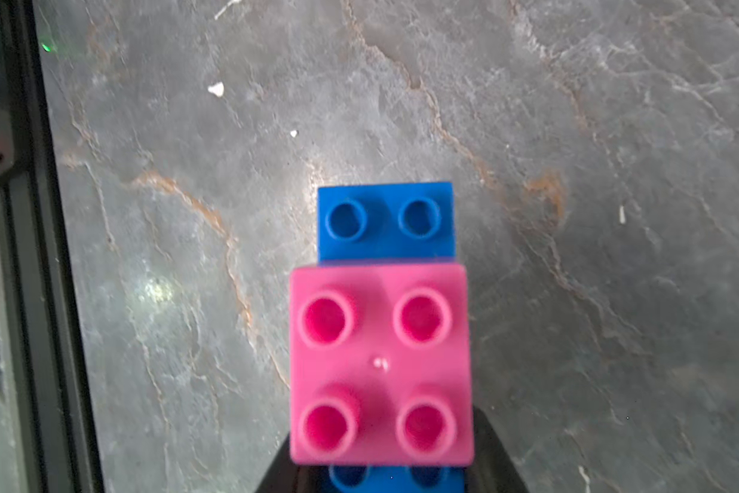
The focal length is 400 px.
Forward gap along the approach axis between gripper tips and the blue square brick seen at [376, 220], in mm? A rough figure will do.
Around 16 millimeters forward.
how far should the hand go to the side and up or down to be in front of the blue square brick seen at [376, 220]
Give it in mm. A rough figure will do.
4 millimeters left and 44 millimeters up in the tool frame.
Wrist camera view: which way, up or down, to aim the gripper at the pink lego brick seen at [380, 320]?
Up, in its own frame.
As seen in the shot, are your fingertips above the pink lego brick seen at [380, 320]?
No.
